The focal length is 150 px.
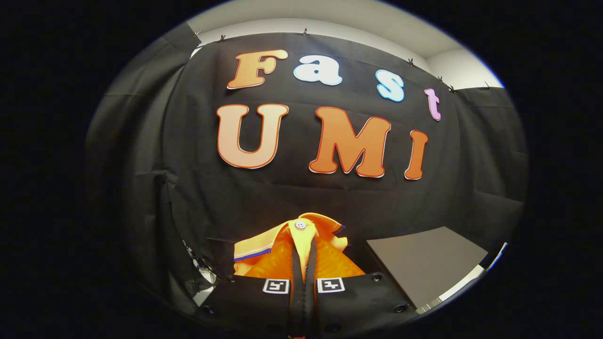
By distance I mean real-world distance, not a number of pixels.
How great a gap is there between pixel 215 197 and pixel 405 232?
45.24 inches

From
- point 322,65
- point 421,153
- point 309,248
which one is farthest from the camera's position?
point 421,153

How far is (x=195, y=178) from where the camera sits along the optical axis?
1.988 ft

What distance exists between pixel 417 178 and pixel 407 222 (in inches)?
12.89

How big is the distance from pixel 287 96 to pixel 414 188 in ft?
2.87

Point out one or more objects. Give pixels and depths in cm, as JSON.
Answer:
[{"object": "black cloth wall", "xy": [188, 188], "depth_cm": 58.8}]

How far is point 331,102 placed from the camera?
2.003 ft

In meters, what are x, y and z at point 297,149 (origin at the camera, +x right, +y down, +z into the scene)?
(-0.036, -0.103, 0.620)

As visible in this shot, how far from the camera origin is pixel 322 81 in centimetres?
59.9

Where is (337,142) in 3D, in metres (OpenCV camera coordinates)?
(0.135, -0.140, 0.625)

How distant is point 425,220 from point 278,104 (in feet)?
4.04

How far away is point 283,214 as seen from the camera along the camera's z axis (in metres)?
0.66

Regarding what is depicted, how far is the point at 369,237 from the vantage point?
72.0 cm

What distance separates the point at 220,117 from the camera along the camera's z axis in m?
0.57

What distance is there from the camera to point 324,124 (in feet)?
2.01

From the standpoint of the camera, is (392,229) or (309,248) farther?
(392,229)

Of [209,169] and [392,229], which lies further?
[392,229]

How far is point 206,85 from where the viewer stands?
20.92 inches
